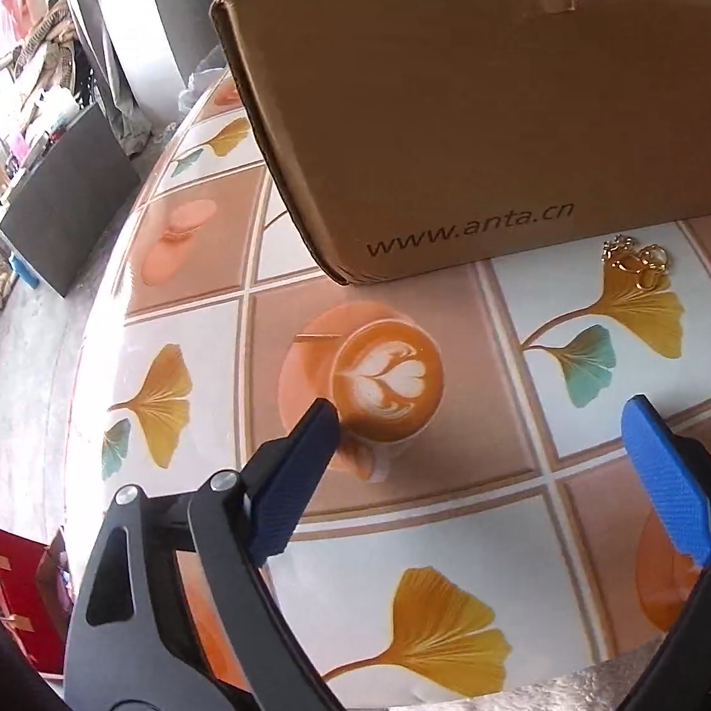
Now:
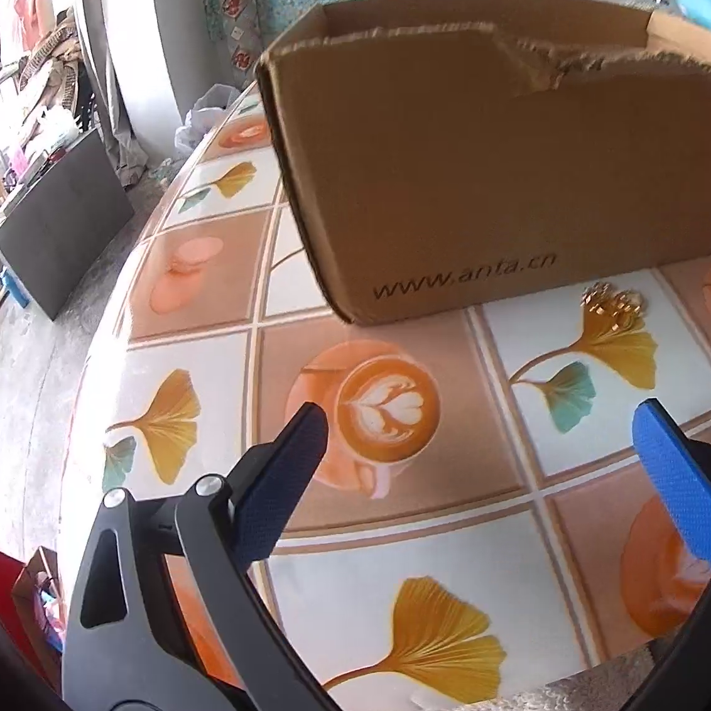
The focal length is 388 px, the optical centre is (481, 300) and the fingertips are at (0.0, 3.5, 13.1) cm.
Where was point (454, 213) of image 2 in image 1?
[453, 157]
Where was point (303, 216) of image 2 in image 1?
[281, 168]
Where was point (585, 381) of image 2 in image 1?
[605, 347]
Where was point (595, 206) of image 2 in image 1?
[616, 149]
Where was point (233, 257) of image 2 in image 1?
[225, 219]
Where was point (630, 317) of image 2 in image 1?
[654, 276]
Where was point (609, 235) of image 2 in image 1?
[632, 183]
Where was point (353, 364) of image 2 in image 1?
[350, 330]
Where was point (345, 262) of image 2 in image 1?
[332, 217]
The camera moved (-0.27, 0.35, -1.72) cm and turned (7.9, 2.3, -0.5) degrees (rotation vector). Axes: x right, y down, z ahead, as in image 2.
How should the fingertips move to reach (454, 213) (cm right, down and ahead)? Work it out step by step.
Match in image 1: (453, 157)
Lens distortion: too large to triangulate
Estimated depth ≈ 12.9 cm
Right of the camera = (x - centre x) * depth / focal length = (454 - 481) * 12.9 / 388 = -0.9 cm
Down from the camera = (y - centre y) * depth / focal length = (213 - 300) * 12.9 / 388 = -2.9 cm
Offset = (right, down, depth) - fingertips = (-0.9, -2.9, 12.9) - (0.0, 3.5, 13.1) = (-0.9, -6.4, -0.2) cm
Between the fingers? no
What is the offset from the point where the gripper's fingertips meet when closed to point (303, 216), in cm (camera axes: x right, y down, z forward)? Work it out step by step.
Match in image 1: (281, 168)
Lens distortion: too large to triangulate
Estimated depth ≈ 11.3 cm
Right of the camera ≈ -5.7 cm
Down from the camera ≈ -2.7 cm
Offset = (right, down, depth) - fingertips = (-5.7, -2.7, 11.3) - (0.0, 3.5, 13.1) = (-5.7, -6.2, -1.8) cm
Between the fingers? no
